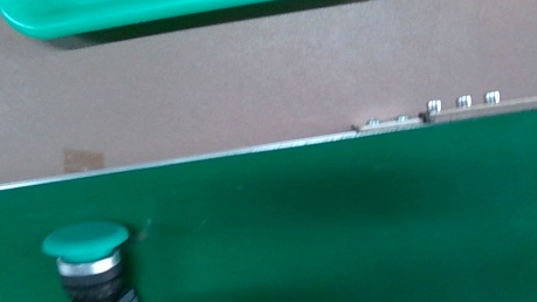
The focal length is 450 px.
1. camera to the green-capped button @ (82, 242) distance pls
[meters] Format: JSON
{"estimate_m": 0.232}
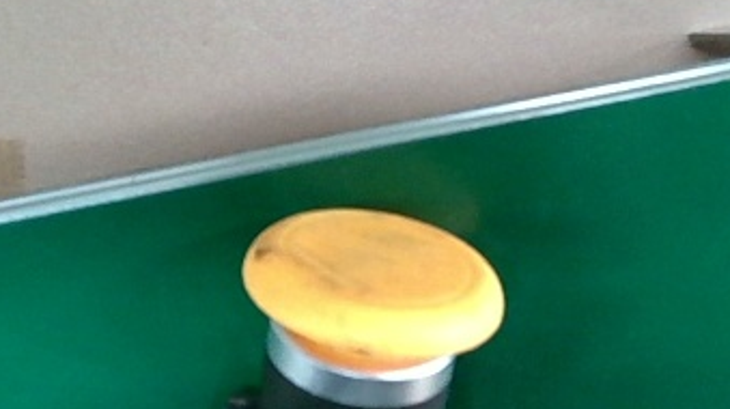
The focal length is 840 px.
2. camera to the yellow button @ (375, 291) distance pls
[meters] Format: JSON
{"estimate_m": 0.123}
